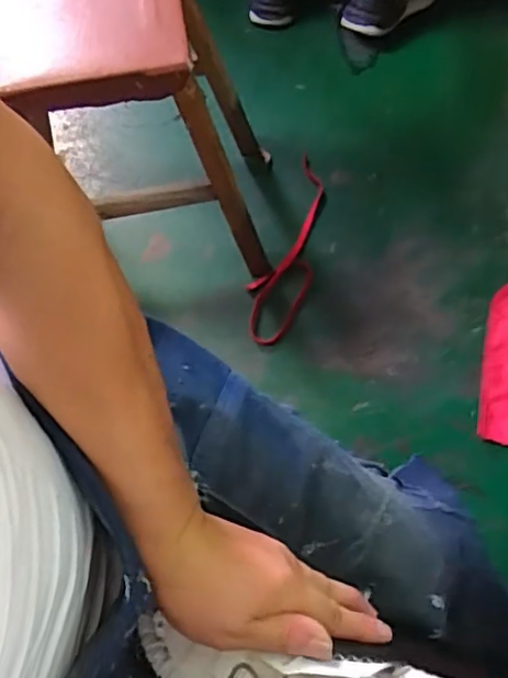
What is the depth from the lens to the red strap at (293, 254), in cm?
110.7
